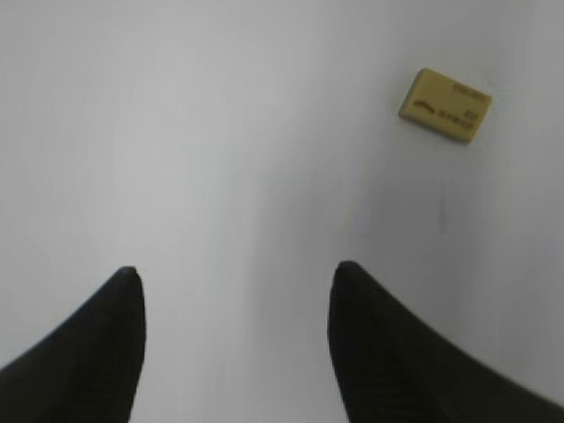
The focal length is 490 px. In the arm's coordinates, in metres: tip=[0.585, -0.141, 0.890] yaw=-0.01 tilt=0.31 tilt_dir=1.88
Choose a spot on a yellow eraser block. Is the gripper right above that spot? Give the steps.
Yellow eraser block: at (442, 104)
Where the gripper would land: (259, 224)
Offset right in the image ≈ 0.076 m
Offset up in the image ≈ 0.053 m
Image right, in the arm's axes = (cos(yaw), sin(yaw)) = (cos(-0.01), sin(-0.01)) = (1.000, -0.010)
Image up, in the arm's axes = (-sin(yaw), cos(yaw)) = (0.010, 1.000)
Move = offset right × image right + offset up × image up = 0.076 × (1.000, -0.010) + 0.053 × (0.010, 1.000) = (0.077, 0.052) m
Target = tip + move = (0.585, -0.141) + (0.077, 0.052) = (0.662, -0.089) m
Length of the move = √(0.077² + 0.052²) = 0.093 m
Lined up (within 0.02 m)? 0.093 ≥ 0.02, so no
